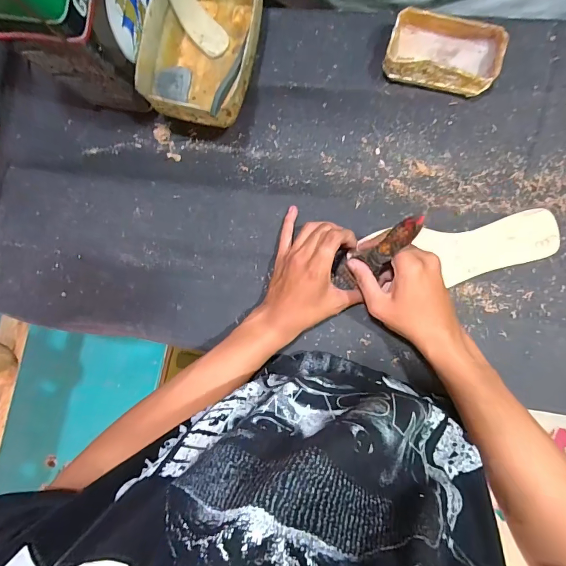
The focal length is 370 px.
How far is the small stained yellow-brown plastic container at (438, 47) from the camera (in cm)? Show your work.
Edge pixels: (388, 40), (502, 66)
True size ≈ 13.8 cm
Size in pixels = √((502 - 388)² + (66 - 40)²) = 117 px
Distance = focal length × true size / size in pixels = 370 × 13.8 / 117 = 43.6 cm
